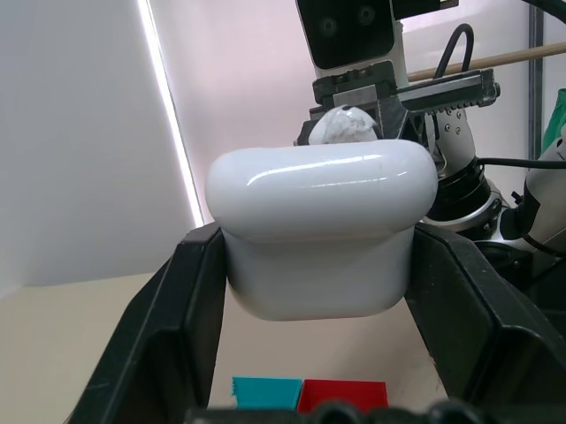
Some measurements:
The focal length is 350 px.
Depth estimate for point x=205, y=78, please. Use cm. 99.6
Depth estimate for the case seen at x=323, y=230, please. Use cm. 7.7
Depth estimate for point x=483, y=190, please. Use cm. 28.6
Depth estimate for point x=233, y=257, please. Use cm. 9.1
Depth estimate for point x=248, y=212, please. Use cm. 7.5
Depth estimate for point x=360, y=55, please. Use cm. 16.1
